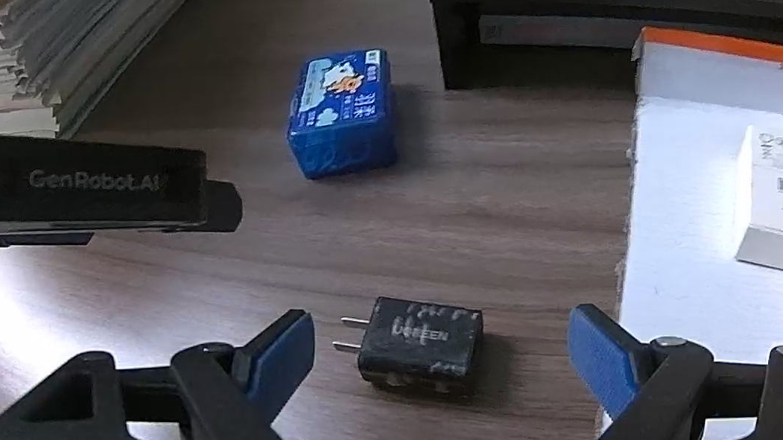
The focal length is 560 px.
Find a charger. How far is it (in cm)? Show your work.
Pixel: (420, 345)
Edges: (361, 340), (477, 355)
Span in the image = √((477 − 361)² + (355 − 340)²) = 117 px
Actual span ≈ 4.6 cm
Depth = focal length × actual span / span in the image = 560 × 4.6 / 117 = 22.0 cm
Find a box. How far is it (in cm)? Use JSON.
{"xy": [668, 184], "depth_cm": 28.2}
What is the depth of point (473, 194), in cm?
30.0
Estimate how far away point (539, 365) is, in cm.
22.0
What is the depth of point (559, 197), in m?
0.29
